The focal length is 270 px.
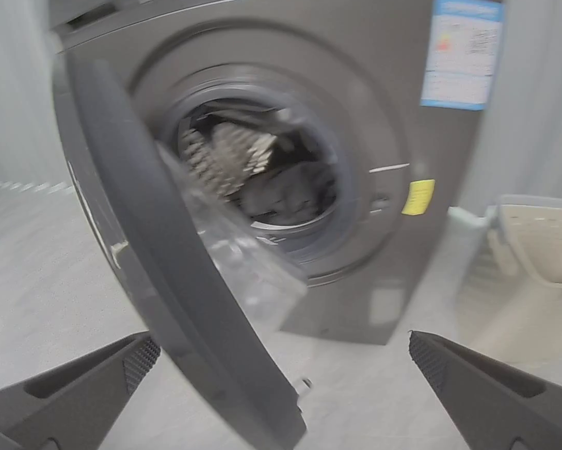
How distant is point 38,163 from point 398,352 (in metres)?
2.103

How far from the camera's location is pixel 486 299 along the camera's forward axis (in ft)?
1.655

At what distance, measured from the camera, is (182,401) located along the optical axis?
581 millimetres

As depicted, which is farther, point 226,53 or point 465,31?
point 226,53

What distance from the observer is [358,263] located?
0.442 meters

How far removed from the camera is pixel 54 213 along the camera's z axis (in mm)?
1241

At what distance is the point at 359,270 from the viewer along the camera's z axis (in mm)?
450

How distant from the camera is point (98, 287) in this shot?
0.854 meters

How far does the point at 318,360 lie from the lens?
645 mm

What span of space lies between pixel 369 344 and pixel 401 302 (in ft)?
0.783

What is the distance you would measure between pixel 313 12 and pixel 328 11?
15 millimetres

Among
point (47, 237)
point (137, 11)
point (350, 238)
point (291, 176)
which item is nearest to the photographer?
point (137, 11)

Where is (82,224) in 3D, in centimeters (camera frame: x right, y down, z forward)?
(-98.4, 1.7, 113.9)

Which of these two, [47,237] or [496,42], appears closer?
[496,42]

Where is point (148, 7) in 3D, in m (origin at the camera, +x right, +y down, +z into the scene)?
(-0.156, -0.251, 0.231)

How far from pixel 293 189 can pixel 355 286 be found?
0.745ft

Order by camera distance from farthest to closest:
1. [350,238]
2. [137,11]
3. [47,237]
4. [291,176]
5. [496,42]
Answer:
1. [47,237]
2. [291,176]
3. [350,238]
4. [137,11]
5. [496,42]

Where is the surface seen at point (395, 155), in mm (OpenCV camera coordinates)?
(139, -82, 300)

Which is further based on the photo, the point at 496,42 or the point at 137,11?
the point at 137,11

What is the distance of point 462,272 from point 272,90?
839 mm

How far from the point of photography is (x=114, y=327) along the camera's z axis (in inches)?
29.08

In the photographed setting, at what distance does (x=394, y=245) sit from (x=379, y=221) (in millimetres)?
52

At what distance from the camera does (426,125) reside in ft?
0.857
